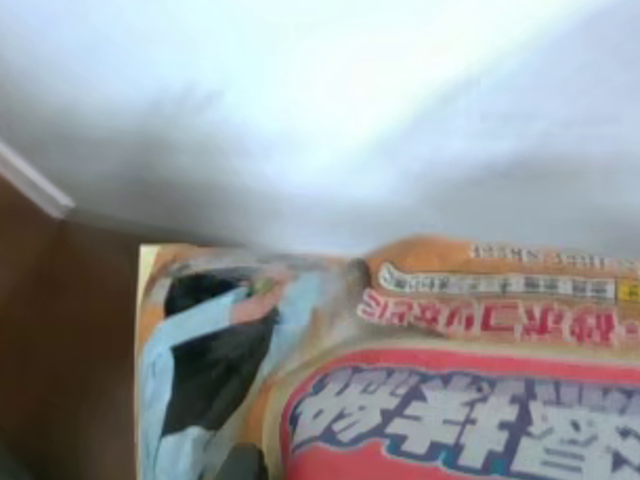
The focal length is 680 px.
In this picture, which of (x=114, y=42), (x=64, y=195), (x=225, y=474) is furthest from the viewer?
(x=64, y=195)

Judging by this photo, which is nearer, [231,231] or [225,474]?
[225,474]

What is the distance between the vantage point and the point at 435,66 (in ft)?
0.870

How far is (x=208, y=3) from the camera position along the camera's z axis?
0.307m

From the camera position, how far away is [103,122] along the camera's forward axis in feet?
1.716

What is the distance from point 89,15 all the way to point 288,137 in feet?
0.443

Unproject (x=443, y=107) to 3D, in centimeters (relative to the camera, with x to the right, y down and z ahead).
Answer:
(5.1, -5.5, 28.4)

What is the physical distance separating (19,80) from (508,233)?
41.6 cm

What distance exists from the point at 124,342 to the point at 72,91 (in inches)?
8.79

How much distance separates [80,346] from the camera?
2.059ft

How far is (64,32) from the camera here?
16.41 inches

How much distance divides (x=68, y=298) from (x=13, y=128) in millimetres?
186

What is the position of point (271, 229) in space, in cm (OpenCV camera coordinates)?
(-3.8, -0.8, 52.8)

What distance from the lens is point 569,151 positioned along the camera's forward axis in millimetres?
267

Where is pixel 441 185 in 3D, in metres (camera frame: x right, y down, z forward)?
(0.059, -0.027, 0.338)

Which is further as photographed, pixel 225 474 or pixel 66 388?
pixel 66 388

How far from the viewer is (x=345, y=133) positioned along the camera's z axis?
34.5 cm

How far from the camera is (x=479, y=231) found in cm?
35.9

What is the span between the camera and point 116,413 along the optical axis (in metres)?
0.536

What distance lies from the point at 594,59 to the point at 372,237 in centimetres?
23.2

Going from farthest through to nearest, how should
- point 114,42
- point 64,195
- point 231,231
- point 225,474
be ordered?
point 64,195
point 231,231
point 114,42
point 225,474

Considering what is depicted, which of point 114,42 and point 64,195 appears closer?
point 114,42

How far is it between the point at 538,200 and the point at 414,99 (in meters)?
0.071
